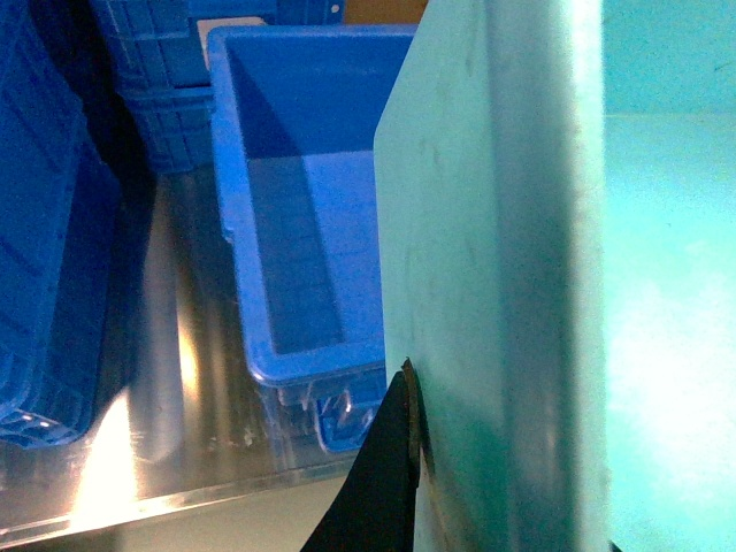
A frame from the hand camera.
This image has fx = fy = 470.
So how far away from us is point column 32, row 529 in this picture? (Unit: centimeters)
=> 53.8 cm from the camera.
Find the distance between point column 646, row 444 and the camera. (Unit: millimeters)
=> Point column 646, row 444 sits about 161 mm away.
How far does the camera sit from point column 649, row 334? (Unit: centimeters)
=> I'd say 17.0 cm.
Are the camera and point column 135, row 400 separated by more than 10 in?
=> Yes
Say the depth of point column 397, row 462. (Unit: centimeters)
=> Around 7.0 cm.
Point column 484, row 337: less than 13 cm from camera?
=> Yes
